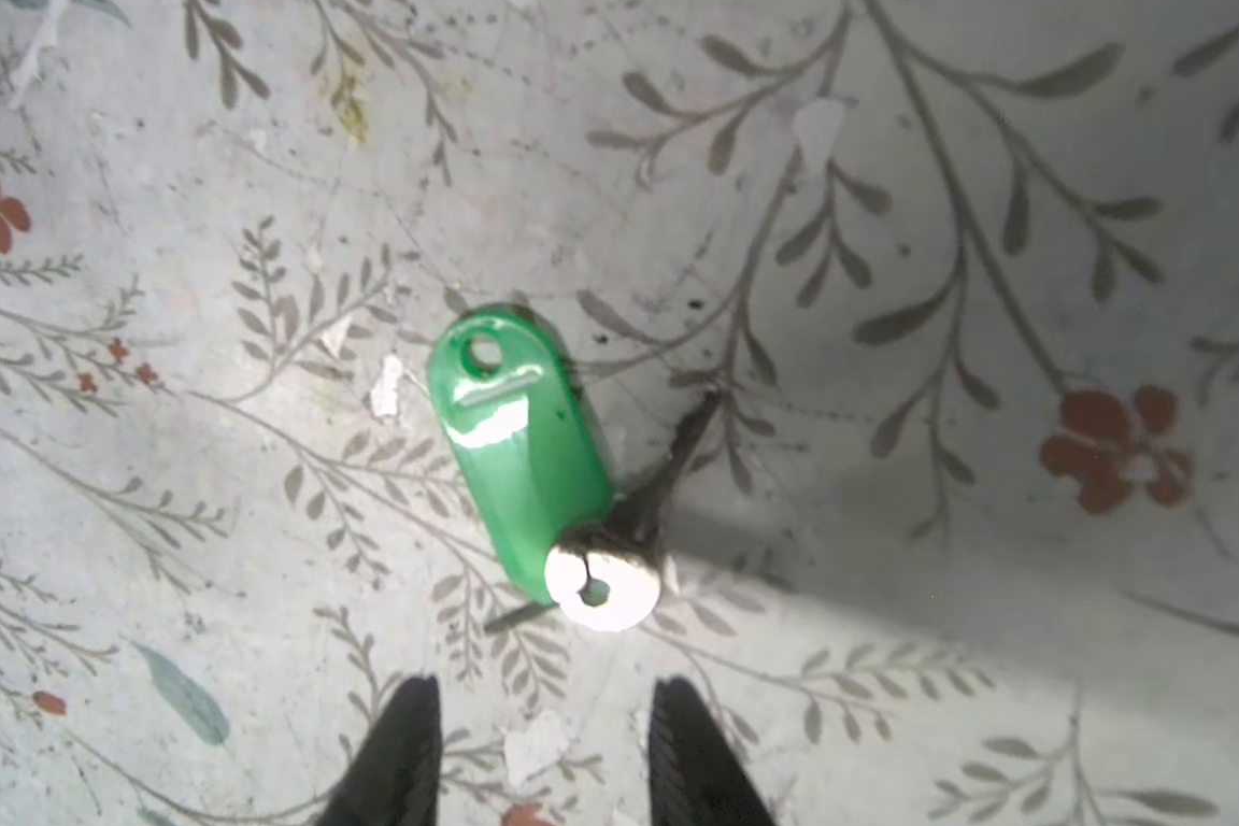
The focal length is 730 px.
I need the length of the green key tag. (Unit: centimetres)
~3.6 centimeters

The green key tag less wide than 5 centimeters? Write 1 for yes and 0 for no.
1

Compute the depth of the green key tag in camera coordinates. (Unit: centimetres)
~11.3 centimeters

